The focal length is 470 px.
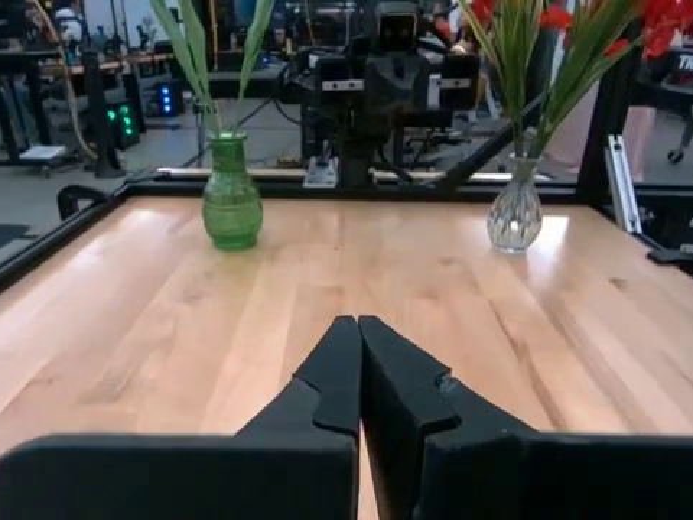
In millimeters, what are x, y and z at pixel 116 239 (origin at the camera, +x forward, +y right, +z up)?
(578, -295, 27)

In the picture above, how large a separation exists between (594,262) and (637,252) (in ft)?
0.244

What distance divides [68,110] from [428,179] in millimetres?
4659

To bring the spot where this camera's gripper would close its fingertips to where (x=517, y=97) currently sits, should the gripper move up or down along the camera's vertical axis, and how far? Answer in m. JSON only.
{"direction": "up", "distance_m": 0.193}

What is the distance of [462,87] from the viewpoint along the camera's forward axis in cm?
55.4

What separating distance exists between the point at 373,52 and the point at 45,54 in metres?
4.310

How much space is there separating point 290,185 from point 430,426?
705mm

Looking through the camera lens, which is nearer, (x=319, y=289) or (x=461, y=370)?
(x=461, y=370)

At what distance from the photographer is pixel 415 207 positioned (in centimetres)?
72.4

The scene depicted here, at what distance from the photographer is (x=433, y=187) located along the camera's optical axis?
0.749 metres

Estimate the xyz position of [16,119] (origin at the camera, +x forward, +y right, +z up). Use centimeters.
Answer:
(410.1, -305.4, 130.5)

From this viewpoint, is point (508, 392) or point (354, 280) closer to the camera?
point (508, 392)

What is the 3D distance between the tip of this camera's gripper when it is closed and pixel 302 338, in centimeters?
29.4

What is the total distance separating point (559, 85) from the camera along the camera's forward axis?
1.580 ft

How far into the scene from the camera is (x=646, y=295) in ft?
1.600

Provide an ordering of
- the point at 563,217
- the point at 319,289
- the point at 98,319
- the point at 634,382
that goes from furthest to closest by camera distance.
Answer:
1. the point at 563,217
2. the point at 319,289
3. the point at 98,319
4. the point at 634,382

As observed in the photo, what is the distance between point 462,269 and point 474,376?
0.189m

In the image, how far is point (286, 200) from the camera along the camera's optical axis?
73.7 centimetres

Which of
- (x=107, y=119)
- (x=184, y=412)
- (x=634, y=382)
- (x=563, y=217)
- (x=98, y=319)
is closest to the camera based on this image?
(x=184, y=412)

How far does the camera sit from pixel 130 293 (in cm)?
45.4

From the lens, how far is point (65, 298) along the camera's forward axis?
0.440m

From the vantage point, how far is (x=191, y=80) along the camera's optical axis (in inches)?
18.87

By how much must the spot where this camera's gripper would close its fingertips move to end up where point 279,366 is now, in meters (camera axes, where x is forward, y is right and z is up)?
(0.251, -0.055, -0.062)

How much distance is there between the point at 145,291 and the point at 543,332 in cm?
37.9

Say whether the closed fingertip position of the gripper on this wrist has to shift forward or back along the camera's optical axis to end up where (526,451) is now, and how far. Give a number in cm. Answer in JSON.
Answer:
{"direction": "back", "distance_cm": 7.3}

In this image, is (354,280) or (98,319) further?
(354,280)

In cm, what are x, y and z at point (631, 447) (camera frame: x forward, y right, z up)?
(3.6, 2.1, -1.4)
